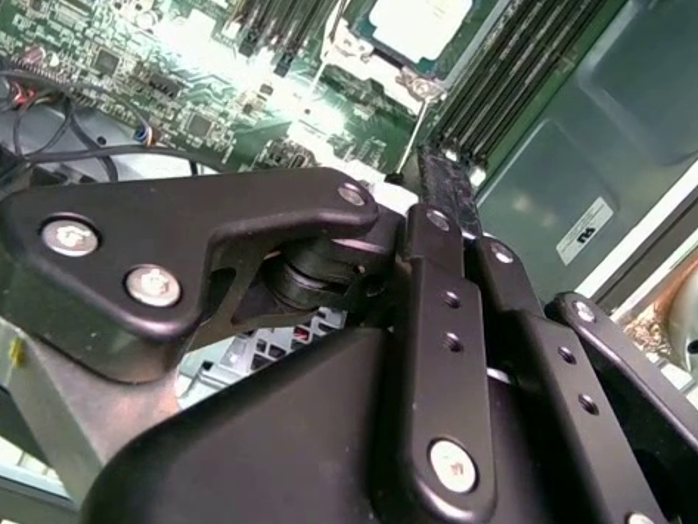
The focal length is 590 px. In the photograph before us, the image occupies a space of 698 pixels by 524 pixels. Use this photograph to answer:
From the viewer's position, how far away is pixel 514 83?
315 millimetres

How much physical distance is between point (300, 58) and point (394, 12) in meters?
0.058

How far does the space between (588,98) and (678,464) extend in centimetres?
23.8

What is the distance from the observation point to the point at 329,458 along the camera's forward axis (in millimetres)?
71

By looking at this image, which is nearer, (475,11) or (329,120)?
(475,11)

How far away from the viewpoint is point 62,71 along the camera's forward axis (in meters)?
0.327

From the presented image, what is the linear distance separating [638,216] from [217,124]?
0.774ft

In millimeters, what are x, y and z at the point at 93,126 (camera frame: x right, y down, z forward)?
(-153, -82, 356)

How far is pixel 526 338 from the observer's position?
0.329 ft

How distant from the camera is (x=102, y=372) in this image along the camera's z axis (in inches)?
2.94

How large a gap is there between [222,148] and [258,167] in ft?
0.079

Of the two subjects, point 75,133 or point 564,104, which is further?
point 75,133

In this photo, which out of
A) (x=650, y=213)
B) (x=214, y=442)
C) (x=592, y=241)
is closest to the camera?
(x=214, y=442)

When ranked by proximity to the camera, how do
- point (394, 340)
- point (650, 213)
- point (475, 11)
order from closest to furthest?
point (394, 340) < point (650, 213) < point (475, 11)

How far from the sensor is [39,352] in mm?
74

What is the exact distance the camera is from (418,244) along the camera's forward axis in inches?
4.56

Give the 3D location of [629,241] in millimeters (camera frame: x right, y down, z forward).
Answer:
(100, -7, 201)

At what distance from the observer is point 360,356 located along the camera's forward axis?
8.8 centimetres

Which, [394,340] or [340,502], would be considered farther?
[394,340]

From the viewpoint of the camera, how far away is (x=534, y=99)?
12.68 inches

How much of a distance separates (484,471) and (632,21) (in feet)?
0.980

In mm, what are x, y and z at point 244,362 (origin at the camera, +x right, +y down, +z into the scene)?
(-60, 57, 345)

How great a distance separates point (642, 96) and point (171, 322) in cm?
24.5
